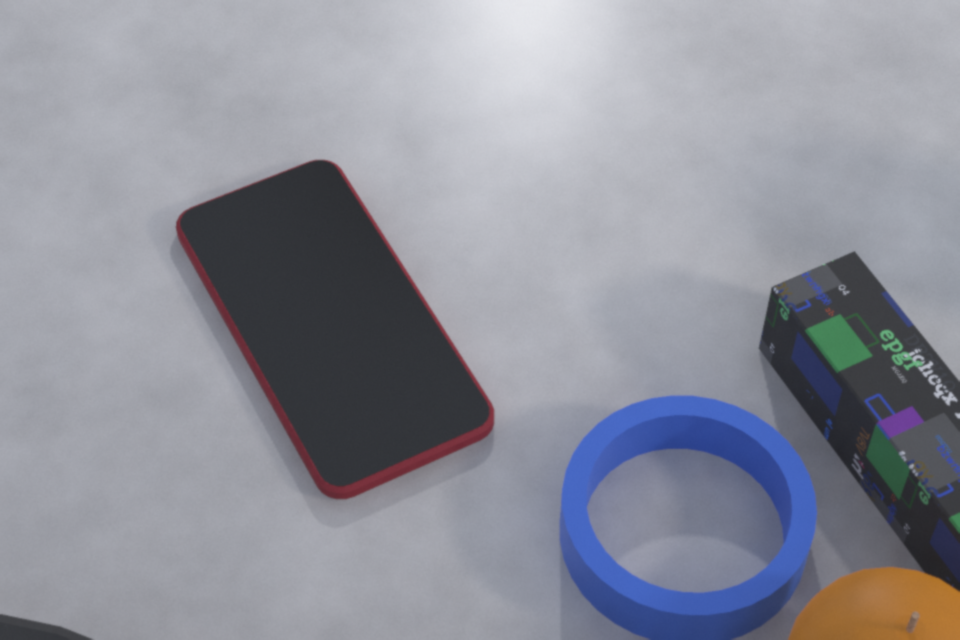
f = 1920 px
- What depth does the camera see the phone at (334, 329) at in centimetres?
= 77.5
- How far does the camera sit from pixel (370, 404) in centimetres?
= 75.4
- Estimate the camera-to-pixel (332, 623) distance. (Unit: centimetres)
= 70.7
